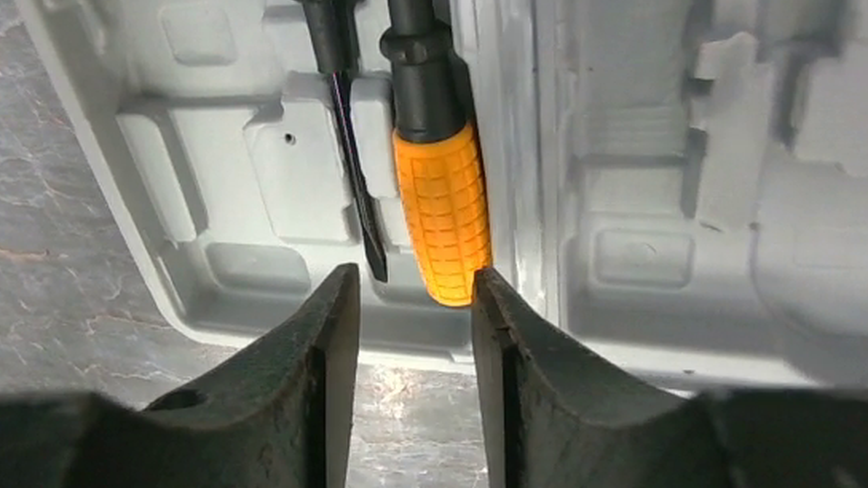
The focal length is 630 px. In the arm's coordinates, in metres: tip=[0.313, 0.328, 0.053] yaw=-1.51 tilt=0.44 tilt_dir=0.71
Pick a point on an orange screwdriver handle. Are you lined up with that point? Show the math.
Orange screwdriver handle: pixel (437, 173)
Where the gripper would land: (430, 244)
Offset right in the picture ≈ 0.002 m
Offset up in the picture ≈ 0.021 m
Picture right, in the arm's axes = (cos(yaw), sin(yaw)) = (cos(-1.51), sin(-1.51)) = (0.061, -0.998)
Picture up, in the arm's axes = (-sin(yaw), cos(yaw)) = (0.998, 0.061)
Move = offset right × picture right + offset up × picture up = 0.002 × (0.061, -0.998) + 0.021 × (0.998, 0.061) = (0.021, -0.001) m
Target = tip + move = (0.313, 0.328) + (0.021, -0.001) = (0.334, 0.327) m
Distance to move = √(0.021² + (-0.001)²) = 0.021 m
Lined up (within 0.02 m)? 0.021 ≥ 0.02, so no
